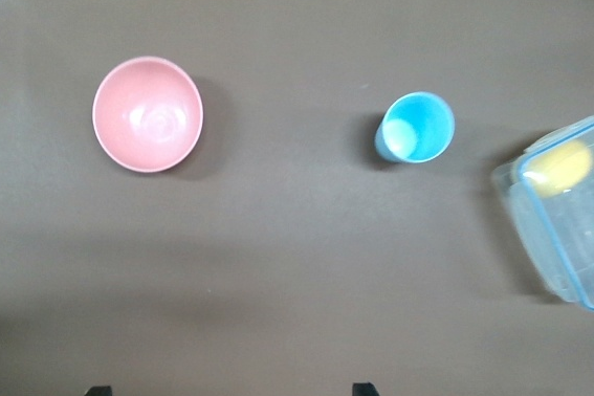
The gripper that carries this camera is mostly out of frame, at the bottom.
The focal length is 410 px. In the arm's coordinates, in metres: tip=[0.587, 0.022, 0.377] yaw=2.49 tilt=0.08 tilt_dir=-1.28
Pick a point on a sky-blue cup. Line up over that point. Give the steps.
Sky-blue cup: pixel (416, 130)
Spot straight below the gripper: (268, 266)
Gap right in the picture ≈ 0.189 m
Gap up in the picture ≈ 0.172 m
Picture right, in the arm's axes = (cos(yaw), sin(yaw)) = (cos(2.49), sin(2.49)) = (-0.795, 0.606)
Picture up, in the arm's axes = (-sin(yaw), cos(yaw)) = (-0.606, -0.795)
Move = gap right * picture right + gap up * picture up = 0.189 * (-0.795, 0.606) + 0.172 * (-0.606, -0.795) = (-0.254, -0.022) m
Target = tip + move = (0.587, 0.022) + (-0.254, -0.022) = (0.333, 0.000) m
Length of the move = sqrt((-0.254)^2 + (-0.022)^2) = 0.255 m
Lined up before the move (within 0.02 m)? 0.255 >= 0.02, so no
